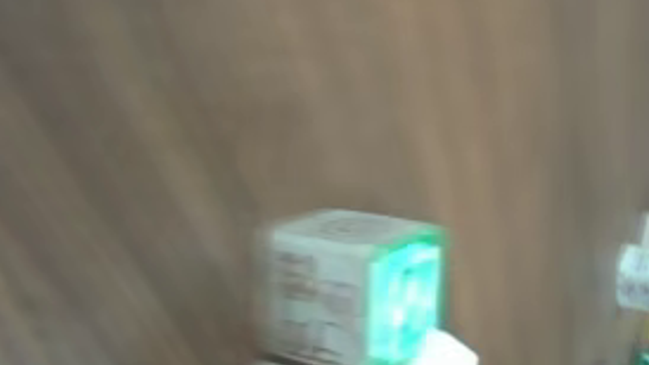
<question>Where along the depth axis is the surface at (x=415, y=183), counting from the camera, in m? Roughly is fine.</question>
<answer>The surface at (x=415, y=183) sits about 0.23 m away.</answer>
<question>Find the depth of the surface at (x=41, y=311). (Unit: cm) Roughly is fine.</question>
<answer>Looks like 13 cm.</answer>
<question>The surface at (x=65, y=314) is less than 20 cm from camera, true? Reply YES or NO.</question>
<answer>YES</answer>
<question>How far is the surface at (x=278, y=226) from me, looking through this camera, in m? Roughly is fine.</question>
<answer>I'd estimate 0.18 m.</answer>
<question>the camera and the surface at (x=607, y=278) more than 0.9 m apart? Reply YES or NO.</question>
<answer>NO</answer>
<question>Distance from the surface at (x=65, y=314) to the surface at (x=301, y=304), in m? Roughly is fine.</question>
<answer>About 0.05 m apart.</answer>
